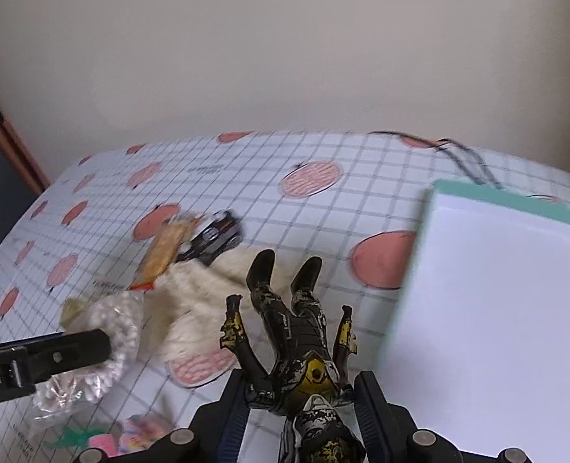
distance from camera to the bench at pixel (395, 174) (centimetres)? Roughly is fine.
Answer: 32 cm
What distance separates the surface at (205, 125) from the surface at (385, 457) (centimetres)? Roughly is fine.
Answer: 67 cm
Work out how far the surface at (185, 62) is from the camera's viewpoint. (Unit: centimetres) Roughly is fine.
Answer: 53 cm
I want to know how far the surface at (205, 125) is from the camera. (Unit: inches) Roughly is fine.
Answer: 25 in
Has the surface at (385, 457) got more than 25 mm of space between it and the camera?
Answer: yes
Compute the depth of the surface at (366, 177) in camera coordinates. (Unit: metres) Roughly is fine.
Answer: 0.33 m
